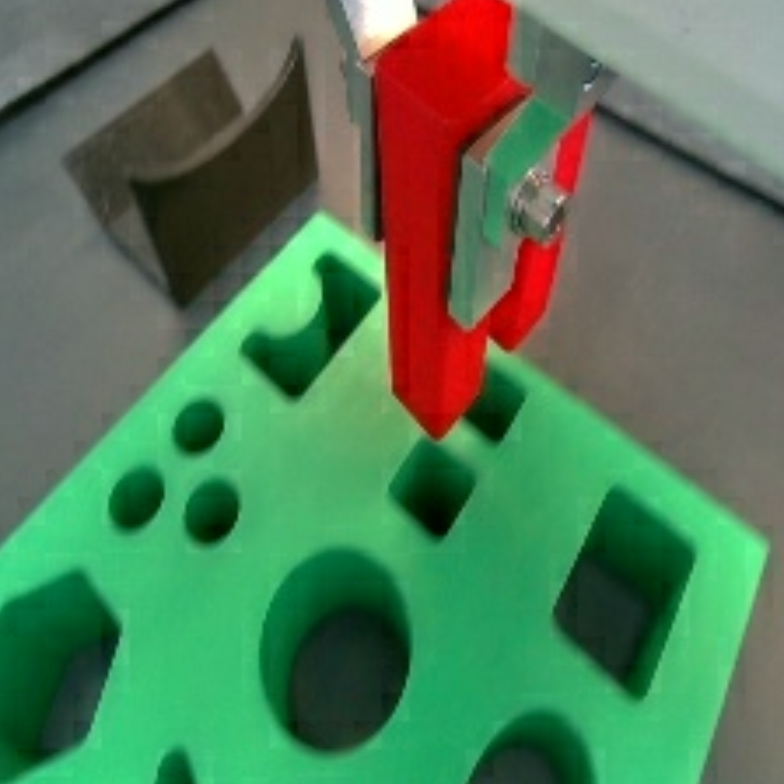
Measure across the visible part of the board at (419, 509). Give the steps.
True size: about 26.5 cm
Edge pixels: (36, 509), (719, 509)
Apparent size = 719 - 36 = 683 px
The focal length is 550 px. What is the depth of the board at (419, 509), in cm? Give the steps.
Depth = focal length * true size / apparent size = 550 * 26.5 / 683 = 21.3 cm
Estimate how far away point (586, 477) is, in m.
0.215
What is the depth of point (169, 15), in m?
0.488
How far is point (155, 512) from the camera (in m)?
0.236
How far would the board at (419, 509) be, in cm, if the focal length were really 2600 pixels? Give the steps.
Depth = focal length * true size / apparent size = 2600 * 26.5 / 683 = 100.9 cm
